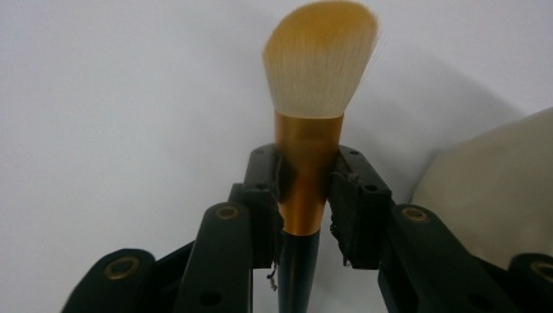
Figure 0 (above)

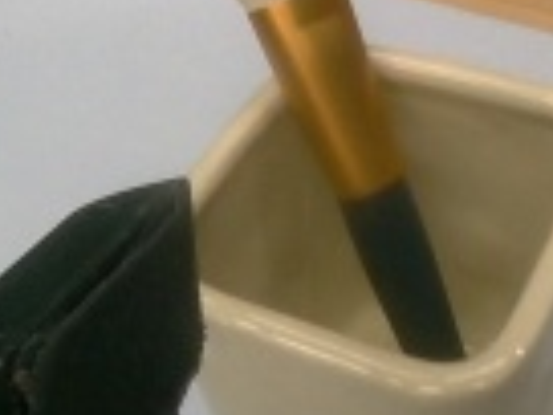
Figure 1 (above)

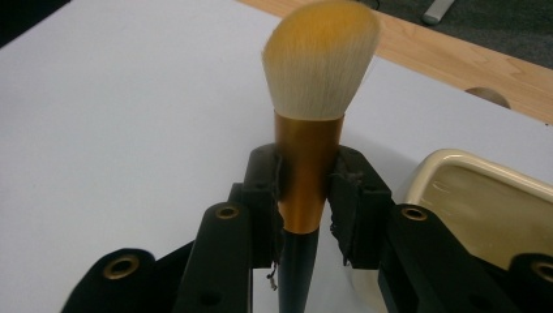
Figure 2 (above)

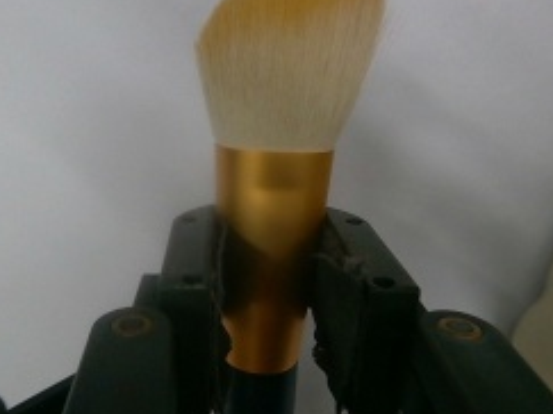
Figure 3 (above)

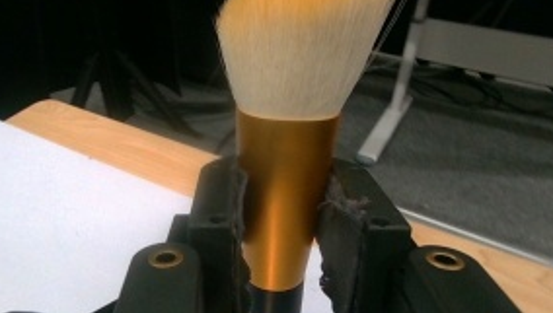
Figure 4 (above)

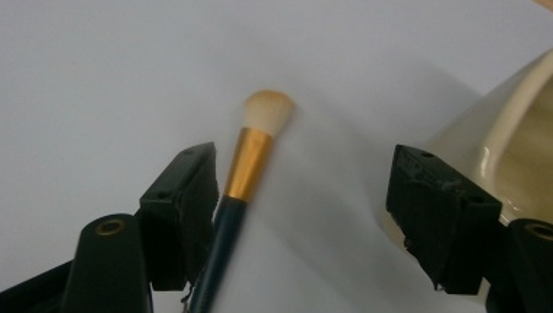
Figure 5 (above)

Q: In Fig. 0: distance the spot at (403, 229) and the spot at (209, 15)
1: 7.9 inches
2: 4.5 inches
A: 1
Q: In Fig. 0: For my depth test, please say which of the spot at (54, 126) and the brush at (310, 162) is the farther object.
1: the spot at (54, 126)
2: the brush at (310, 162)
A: 1
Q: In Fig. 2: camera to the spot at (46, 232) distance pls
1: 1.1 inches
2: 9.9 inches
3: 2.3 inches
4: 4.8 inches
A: 2
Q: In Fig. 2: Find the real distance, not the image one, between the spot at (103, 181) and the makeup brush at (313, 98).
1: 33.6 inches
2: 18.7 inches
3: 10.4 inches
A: 3
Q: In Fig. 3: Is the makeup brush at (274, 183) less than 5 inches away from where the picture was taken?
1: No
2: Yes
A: 2
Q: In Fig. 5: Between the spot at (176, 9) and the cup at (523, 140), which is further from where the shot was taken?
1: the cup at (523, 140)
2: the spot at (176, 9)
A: 2
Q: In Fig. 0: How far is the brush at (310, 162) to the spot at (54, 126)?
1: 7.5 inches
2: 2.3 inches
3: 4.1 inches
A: 1
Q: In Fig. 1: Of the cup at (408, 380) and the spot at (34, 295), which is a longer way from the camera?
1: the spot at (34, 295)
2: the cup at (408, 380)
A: 2
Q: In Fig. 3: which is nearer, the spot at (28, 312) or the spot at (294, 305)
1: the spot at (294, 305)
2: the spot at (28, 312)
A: 1
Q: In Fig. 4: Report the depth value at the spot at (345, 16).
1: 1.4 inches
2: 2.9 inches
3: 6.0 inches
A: 2
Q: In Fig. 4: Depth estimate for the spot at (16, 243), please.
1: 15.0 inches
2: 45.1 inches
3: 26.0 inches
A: 1
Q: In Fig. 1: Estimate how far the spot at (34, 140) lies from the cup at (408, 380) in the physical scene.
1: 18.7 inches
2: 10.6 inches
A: 2
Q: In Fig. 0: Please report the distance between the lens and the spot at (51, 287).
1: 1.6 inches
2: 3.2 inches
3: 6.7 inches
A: 3
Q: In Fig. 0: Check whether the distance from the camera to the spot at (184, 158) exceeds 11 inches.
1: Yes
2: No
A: 2
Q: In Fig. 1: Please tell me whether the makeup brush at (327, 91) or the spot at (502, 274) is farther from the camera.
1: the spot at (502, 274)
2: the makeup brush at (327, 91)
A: 1
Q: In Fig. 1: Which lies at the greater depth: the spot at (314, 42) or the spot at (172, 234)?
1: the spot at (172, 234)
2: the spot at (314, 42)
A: 2
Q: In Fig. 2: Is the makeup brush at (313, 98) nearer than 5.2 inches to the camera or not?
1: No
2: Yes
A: 2
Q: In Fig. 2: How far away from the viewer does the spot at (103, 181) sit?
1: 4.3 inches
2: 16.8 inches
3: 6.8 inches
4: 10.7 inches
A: 4
